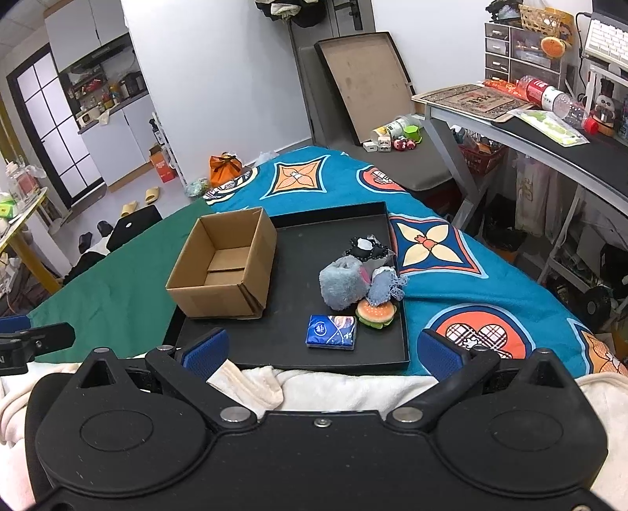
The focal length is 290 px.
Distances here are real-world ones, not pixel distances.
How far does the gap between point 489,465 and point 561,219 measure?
2.562ft

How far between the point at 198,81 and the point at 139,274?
120.9 centimetres

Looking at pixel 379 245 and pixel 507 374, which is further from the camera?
pixel 379 245

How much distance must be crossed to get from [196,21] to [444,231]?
155.0cm

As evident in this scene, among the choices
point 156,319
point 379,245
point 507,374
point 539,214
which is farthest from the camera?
point 539,214

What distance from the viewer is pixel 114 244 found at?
1.122 metres

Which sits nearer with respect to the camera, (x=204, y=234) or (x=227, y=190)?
(x=204, y=234)

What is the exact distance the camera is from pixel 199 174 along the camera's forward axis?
1614mm

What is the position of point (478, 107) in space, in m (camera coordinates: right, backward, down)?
(0.272, -0.411, -0.266)

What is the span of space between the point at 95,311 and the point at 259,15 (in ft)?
5.178

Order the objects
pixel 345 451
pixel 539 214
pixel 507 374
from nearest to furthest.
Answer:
pixel 345 451 → pixel 507 374 → pixel 539 214

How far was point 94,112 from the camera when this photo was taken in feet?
5.562

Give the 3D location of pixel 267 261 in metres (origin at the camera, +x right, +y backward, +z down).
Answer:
(-0.092, -0.476, 0.003)

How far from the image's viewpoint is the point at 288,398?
0.334 meters

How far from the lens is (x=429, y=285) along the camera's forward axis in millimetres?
438

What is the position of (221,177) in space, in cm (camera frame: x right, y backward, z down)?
(-53.0, -143.5, -43.2)

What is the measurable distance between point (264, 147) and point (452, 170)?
1.324 meters

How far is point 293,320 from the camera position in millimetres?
443

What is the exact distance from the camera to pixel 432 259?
475 millimetres

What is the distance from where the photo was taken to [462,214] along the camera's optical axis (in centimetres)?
77.7

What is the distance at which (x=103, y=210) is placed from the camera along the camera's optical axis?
195.6 centimetres

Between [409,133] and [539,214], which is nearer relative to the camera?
[539,214]

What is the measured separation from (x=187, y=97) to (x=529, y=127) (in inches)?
62.16
